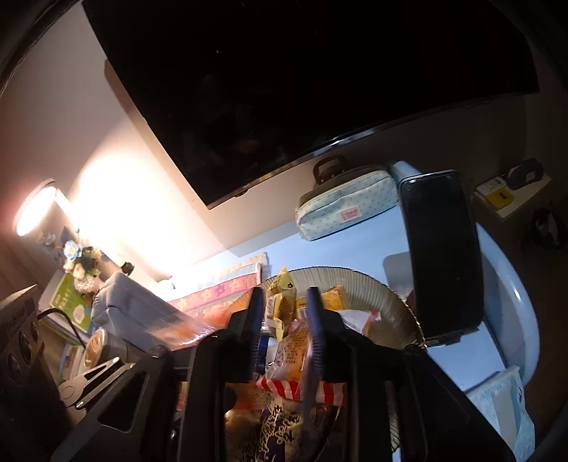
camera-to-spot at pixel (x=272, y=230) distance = 50.5 cm.
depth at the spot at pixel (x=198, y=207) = 46.1 cm.
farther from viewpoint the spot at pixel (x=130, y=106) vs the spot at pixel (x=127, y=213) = The spot at pixel (x=127, y=213).
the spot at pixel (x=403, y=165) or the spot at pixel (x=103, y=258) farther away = The spot at pixel (x=103, y=258).
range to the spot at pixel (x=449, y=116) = 30.9 cm.
